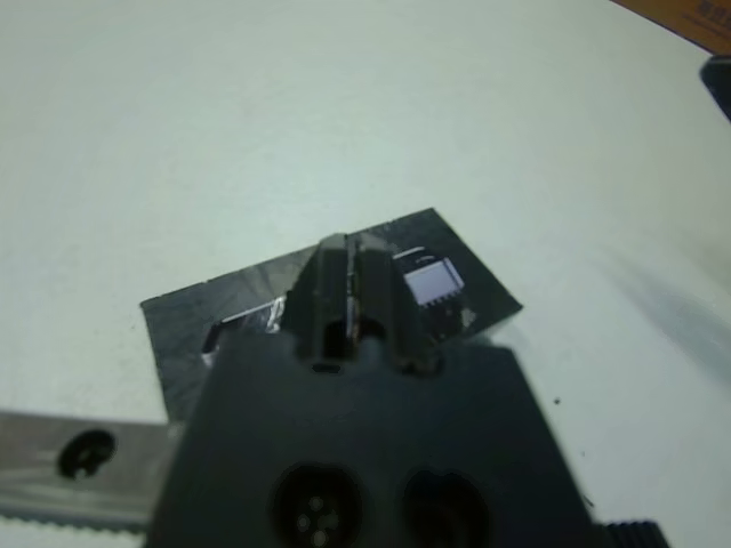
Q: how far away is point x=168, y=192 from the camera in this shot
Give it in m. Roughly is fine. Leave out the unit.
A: 0.14
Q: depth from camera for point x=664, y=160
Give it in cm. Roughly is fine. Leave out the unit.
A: 20
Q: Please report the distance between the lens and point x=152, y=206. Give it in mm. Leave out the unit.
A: 137
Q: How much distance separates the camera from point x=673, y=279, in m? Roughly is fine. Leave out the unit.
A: 0.15
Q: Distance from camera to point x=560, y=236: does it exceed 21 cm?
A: nope
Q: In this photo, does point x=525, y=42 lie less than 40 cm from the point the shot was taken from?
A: yep
